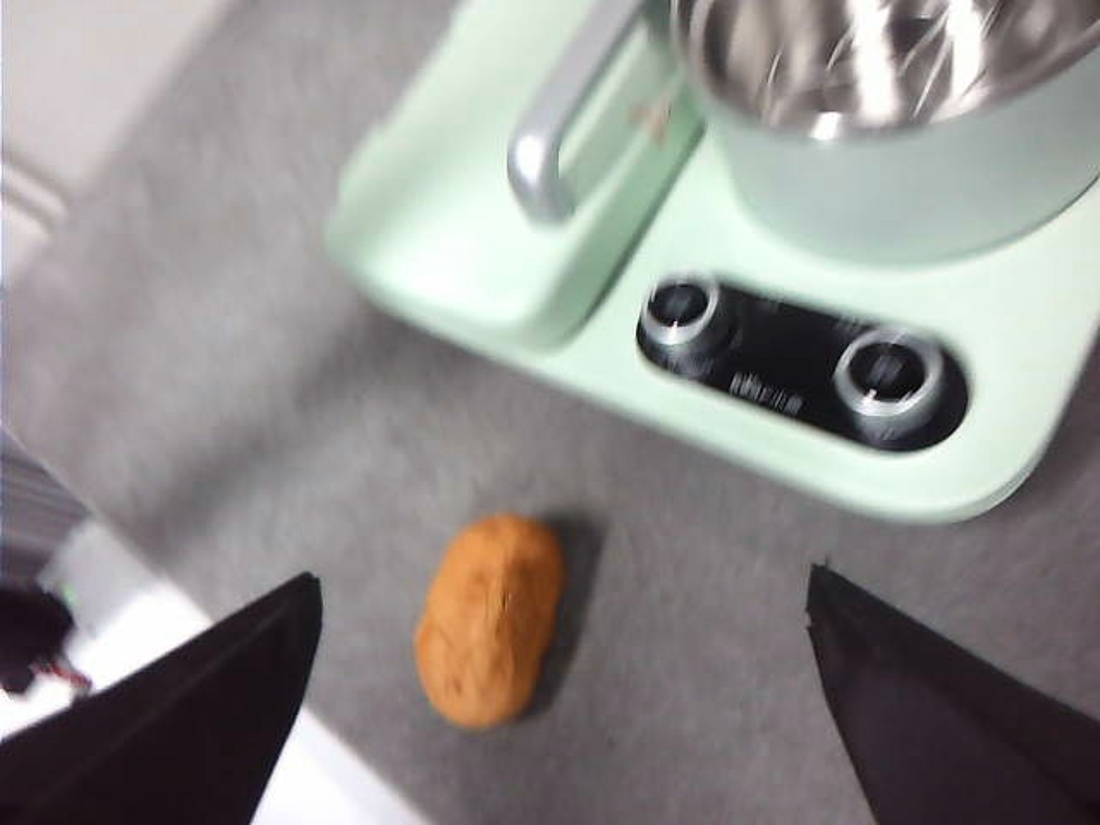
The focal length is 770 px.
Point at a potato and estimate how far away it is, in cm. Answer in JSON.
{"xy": [490, 611], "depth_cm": 32.7}
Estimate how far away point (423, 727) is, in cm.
37.2
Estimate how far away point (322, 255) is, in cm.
55.0
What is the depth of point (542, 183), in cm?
32.6
